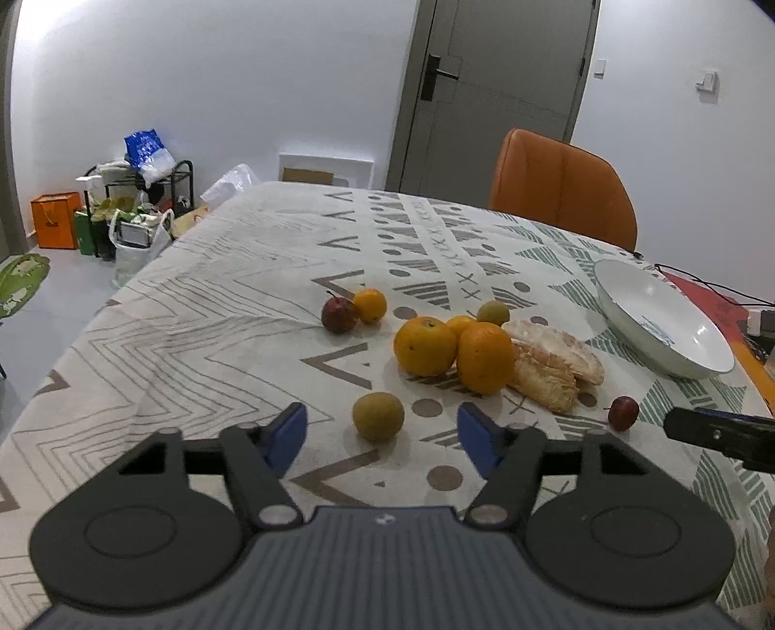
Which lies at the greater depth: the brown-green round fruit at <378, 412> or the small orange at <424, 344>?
the small orange
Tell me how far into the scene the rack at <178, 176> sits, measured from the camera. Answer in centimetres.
144.9 centimetres
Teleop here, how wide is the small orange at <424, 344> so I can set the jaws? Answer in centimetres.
3.8 centimetres
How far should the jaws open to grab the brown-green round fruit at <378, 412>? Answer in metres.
0.026 metres
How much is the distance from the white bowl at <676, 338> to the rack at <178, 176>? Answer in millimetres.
1907 millimetres
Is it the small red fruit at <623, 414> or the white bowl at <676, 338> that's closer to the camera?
the small red fruit
